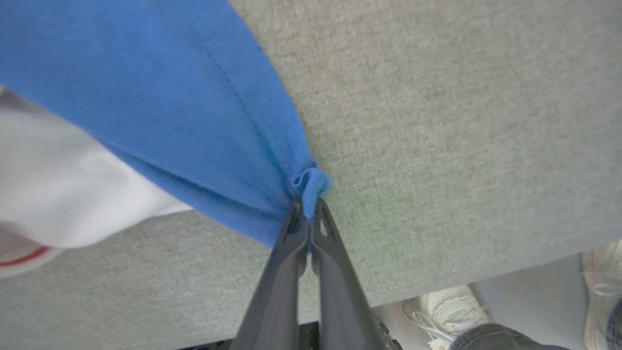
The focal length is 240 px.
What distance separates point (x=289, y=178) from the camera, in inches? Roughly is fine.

Roughly 4 in from the viewpoint.

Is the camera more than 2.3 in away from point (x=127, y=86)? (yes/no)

Yes

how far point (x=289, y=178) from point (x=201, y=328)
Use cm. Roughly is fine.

About 9 cm.

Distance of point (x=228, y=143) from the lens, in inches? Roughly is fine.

Point (x=228, y=143) sits about 4 in away.

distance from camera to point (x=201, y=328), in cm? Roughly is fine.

The depth is 12 cm.

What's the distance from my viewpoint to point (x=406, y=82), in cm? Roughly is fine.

Roughly 9 cm from the viewpoint.

